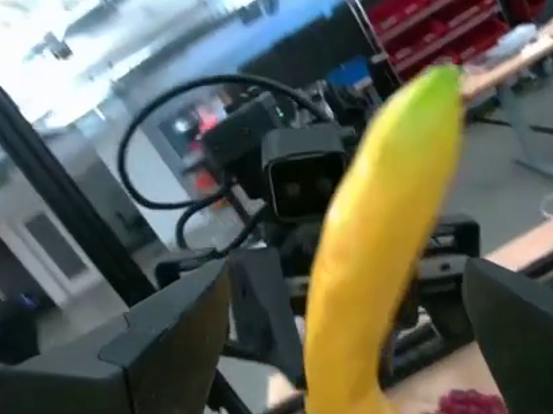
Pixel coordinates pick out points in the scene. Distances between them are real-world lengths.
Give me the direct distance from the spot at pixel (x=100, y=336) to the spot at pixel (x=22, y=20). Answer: 14 feet.
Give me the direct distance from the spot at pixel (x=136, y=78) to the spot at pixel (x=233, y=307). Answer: 16 feet.
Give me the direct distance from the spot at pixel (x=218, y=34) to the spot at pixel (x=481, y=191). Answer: 10 feet.
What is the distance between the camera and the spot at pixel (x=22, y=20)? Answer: 12 feet.
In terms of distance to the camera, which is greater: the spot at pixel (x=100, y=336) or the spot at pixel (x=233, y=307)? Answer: The spot at pixel (x=233, y=307).
